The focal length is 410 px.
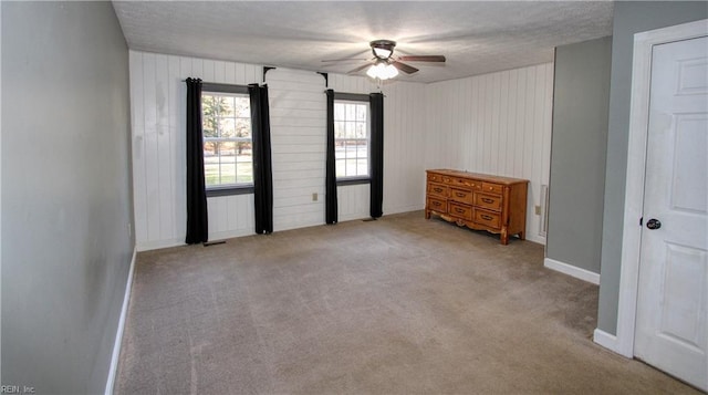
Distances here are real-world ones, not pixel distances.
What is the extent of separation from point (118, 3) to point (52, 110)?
220 centimetres

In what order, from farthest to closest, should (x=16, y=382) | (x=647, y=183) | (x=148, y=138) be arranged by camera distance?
1. (x=148, y=138)
2. (x=647, y=183)
3. (x=16, y=382)

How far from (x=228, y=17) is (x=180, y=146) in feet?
7.61

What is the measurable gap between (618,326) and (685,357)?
1.22ft

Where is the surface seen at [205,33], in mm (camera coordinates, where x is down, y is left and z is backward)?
(-1544, 1403, -3877)

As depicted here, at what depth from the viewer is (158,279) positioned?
4059 millimetres

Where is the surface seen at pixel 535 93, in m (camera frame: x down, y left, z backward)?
(-1.37, -2.39, -5.40)

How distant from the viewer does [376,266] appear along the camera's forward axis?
4.48m

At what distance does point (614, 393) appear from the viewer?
232cm

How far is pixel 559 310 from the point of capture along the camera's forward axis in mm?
3398

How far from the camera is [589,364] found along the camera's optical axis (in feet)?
8.57

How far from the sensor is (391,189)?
281 inches

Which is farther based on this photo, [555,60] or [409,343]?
[555,60]

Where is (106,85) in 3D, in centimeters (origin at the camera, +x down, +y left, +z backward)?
(-73, 162, -270)

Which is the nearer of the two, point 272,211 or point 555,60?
point 555,60

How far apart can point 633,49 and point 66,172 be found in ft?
10.2

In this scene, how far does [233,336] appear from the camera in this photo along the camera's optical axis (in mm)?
2947

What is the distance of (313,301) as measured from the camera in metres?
3.55

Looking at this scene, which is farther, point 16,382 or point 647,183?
point 647,183

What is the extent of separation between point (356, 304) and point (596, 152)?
2.75 meters

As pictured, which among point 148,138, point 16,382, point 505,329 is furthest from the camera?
point 148,138

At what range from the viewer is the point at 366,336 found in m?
2.95

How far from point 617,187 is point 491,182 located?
278 centimetres
